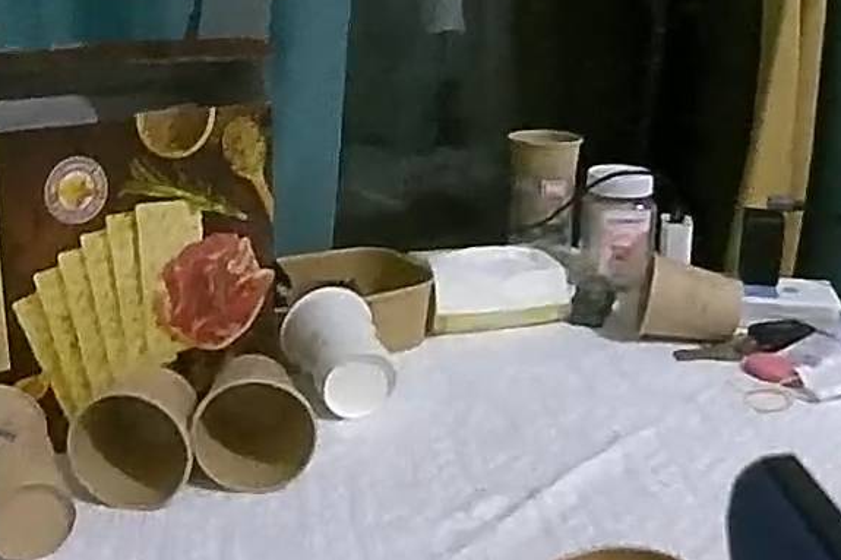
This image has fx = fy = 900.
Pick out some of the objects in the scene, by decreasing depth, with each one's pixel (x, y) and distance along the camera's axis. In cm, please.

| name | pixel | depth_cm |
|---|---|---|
| brown paper cup | [543, 164] | 88.2 |
| brown paper cup | [683, 300] | 72.1 |
| white paper cup | [329, 334] | 64.0 |
| brown paper cup | [253, 430] | 56.3 |
| brown paper cup | [129, 448] | 54.4 |

